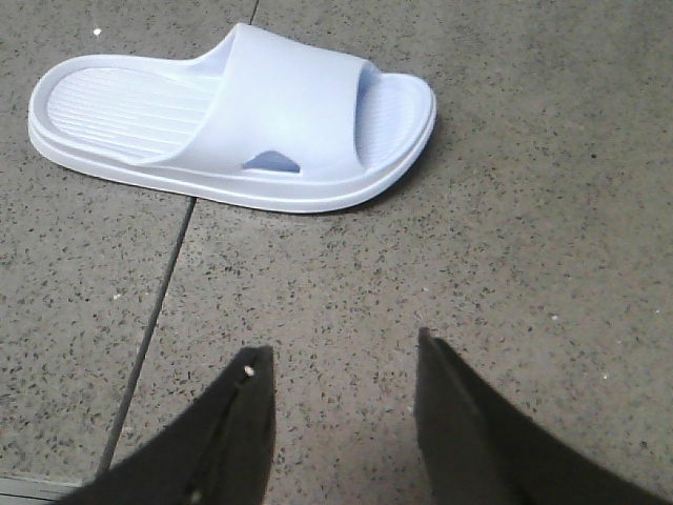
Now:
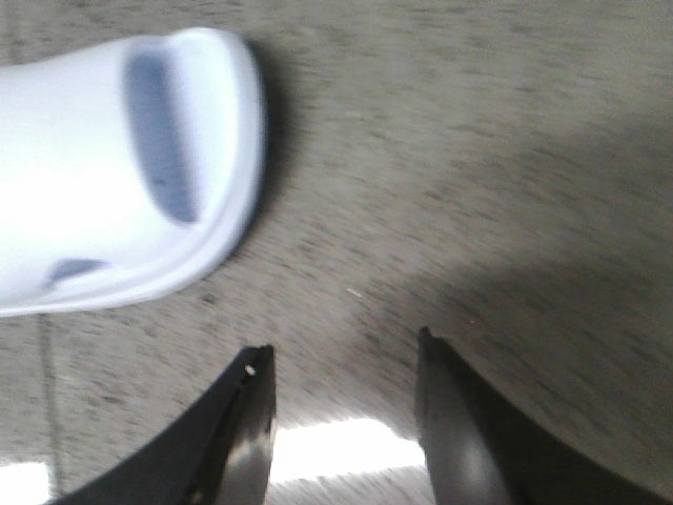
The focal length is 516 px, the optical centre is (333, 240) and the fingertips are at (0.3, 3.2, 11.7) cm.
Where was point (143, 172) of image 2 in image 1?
[353, 124]
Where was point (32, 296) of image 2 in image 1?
[223, 168]
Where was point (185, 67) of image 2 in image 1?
[386, 92]
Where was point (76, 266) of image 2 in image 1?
[274, 160]
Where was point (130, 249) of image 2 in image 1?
[320, 163]
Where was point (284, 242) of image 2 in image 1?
[405, 213]
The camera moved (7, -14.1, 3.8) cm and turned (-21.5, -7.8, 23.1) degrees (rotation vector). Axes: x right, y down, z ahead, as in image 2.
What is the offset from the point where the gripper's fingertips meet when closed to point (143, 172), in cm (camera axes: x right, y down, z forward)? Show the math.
In image 1: (353, 124)
Lens distortion: small
Without the rotation = (353, 124) rotated by (21.5, 7.8, -23.1) degrees = (333, -121)
Shift in y = -121 - 172 = -293 px
Pixels from centre = -121 - 240 = -361 px
Depth = (focal length * move down - pixels from centre * move ahead) / shift = (516 * (-14.1) - (-361) * 3.8) / (-293) = (-7275.6 - (-1371.8)) / (-293) = -5903.8 / (-293) = 20.1 cm
Right of the camera = (x - centre x) * depth / focal length = (143 - 333) * 20.1 / 516 = -7.4 cm
Down from the camera = (y - centre y) * depth / focal length = (172 - 240) * 20.1 / 516 = -2.6 cm
Offset = (right, down, depth) - fingertips = (-7.4, -2.6, 20.1) - (0.3, 3.2, 11.7) = (-7.7, -5.8, 8.4) cm
Between the fingers? no
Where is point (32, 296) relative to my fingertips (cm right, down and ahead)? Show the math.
In image 1: (223, 168)
Lens distortion: small
Without the rotation = (223, 168) rotated by (21.5, 7.8, -23.1) degrees = (223, 2)
Shift in y = 2 - 296 = -294 px
Pixels from centre = 2 - 240 = -238 px
Depth = (focal length * move down - pixels from centre * move ahead) / shift = (516 * (-14.1) - (-238) * 3.8) / (-294) = (-7275.6 - (-904.4)) / (-294) = -6371.2 / (-294) = 21.7 cm
Right of the camera ≈ -12.5 cm
Down from the camera ≈ 2.3 cm
Offset = (right, down, depth) - fingertips = (-12.5, 2.3, 21.7) - (0.3, 3.2, 11.7) = (-12.8, -0.9, 10.0) cm
Between the fingers? no
